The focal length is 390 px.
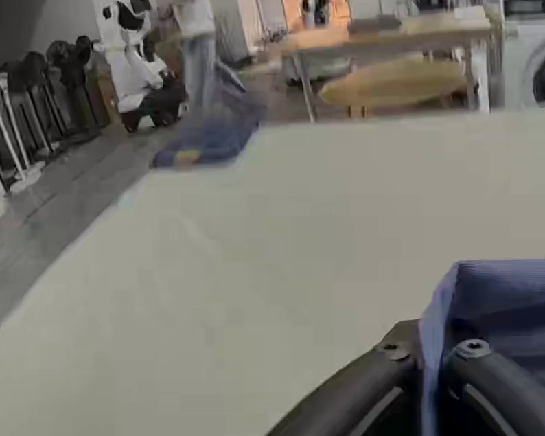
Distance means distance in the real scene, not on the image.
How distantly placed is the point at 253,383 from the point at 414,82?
1614mm

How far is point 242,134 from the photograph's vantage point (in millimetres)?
1083

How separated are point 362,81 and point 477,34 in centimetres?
76.6

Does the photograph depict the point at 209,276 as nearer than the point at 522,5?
Yes

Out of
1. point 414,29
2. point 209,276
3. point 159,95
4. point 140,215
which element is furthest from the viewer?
point 159,95

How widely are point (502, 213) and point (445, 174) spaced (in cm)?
17.1

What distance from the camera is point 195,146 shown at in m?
1.06

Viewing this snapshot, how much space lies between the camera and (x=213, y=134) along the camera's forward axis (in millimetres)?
1098

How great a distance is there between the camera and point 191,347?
518 mm

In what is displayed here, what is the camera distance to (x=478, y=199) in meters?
0.59

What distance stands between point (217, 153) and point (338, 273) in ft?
1.83

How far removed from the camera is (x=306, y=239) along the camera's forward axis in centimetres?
64.3

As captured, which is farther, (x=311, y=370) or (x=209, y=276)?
(x=209, y=276)

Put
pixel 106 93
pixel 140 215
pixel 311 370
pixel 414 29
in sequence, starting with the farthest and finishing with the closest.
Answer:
1. pixel 106 93
2. pixel 414 29
3. pixel 140 215
4. pixel 311 370

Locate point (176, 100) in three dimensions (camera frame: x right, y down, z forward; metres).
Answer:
(-0.946, -1.038, 3.588)

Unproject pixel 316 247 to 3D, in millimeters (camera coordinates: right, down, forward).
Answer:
(67, 46, 618)

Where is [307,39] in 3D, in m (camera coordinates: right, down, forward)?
(0.115, -0.760, 1.575)

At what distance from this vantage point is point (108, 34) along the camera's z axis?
334.6 centimetres

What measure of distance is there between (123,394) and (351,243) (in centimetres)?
39.7

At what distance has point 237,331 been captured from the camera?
0.52 meters

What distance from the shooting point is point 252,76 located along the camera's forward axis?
475.9 cm

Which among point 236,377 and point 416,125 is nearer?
point 236,377

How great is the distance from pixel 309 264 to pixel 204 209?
315 millimetres
